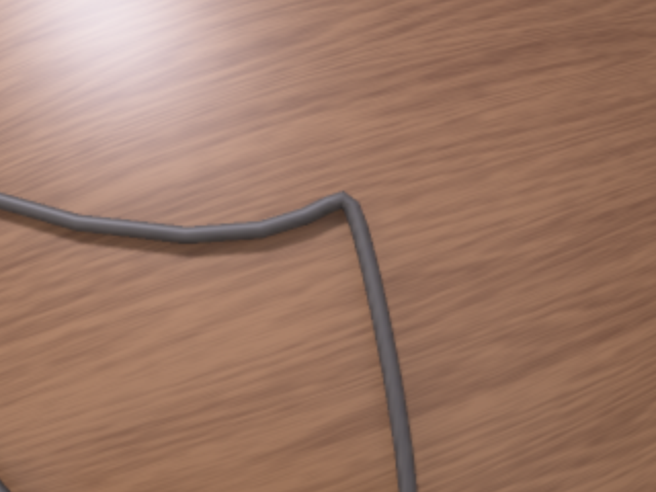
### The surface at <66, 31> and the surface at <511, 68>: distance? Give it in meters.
I'd say 0.143 meters.

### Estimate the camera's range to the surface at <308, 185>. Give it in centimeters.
It's about 16.0 centimeters away.

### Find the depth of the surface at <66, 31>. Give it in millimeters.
I'd estimate 169 millimeters.

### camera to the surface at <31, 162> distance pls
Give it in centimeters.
Its depth is about 15.6 centimeters.

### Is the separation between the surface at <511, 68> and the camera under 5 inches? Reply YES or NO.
NO

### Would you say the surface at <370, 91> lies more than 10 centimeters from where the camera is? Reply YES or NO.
YES

